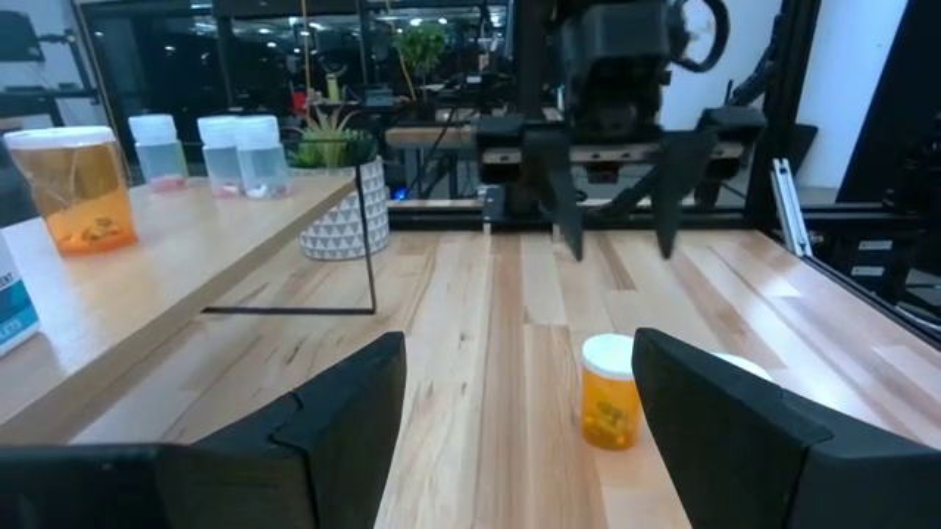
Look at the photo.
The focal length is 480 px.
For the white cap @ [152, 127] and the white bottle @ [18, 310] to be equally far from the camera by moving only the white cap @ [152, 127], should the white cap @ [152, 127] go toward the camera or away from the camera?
toward the camera
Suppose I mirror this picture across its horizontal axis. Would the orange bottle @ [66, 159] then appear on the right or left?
left
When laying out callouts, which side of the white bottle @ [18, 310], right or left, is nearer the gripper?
right
